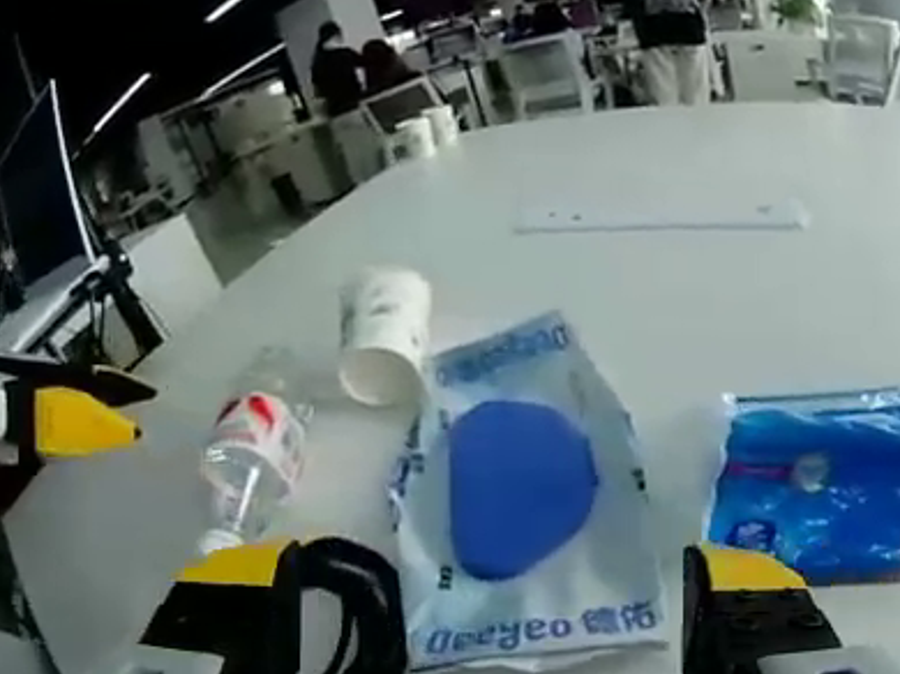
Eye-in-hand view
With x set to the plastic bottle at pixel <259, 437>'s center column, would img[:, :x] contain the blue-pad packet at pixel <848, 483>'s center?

no

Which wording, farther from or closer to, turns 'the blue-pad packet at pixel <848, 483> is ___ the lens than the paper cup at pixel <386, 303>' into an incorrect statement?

farther from

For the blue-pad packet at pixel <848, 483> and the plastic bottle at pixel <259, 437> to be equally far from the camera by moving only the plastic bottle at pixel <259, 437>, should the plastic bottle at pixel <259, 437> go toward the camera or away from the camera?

toward the camera

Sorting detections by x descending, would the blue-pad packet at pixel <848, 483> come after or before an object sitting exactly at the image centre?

before

